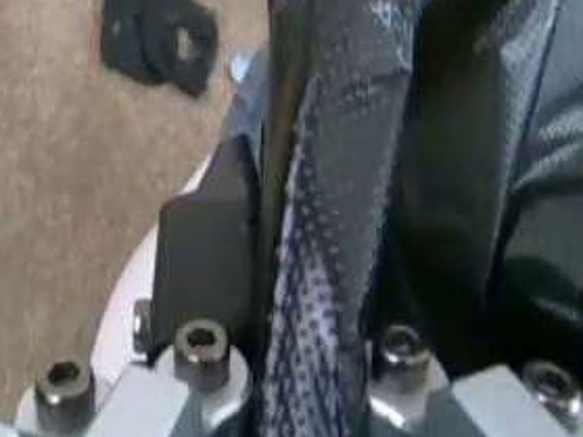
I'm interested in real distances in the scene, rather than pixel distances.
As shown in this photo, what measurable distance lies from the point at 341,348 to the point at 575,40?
100 mm

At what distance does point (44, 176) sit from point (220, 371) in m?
0.350

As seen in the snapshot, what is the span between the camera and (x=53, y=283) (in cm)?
39.8

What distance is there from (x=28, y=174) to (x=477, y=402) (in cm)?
37.1

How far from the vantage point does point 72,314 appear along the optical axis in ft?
1.313

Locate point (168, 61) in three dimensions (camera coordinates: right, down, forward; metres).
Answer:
(-0.089, -0.085, 0.478)

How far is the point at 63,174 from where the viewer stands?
416 mm

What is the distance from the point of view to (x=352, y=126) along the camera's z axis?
98 mm

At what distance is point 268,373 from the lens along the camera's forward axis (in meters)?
0.091

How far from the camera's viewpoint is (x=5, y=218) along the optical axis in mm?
389

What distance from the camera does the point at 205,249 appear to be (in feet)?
0.365

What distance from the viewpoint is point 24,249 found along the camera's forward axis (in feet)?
1.284

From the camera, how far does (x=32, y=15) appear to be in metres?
0.426

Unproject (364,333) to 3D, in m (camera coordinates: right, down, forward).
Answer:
(0.010, 0.012, 0.095)

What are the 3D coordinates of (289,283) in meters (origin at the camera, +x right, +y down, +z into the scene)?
(-0.001, 0.007, 0.092)
